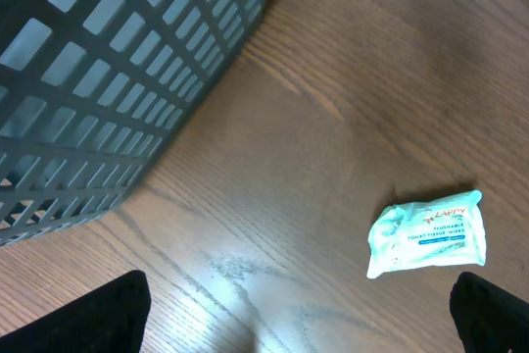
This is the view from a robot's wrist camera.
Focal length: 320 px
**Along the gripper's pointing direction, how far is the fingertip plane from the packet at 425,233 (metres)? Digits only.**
0.196

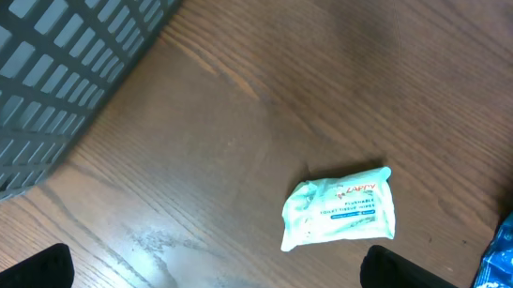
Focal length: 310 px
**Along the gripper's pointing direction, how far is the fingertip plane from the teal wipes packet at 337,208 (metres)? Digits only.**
0.206

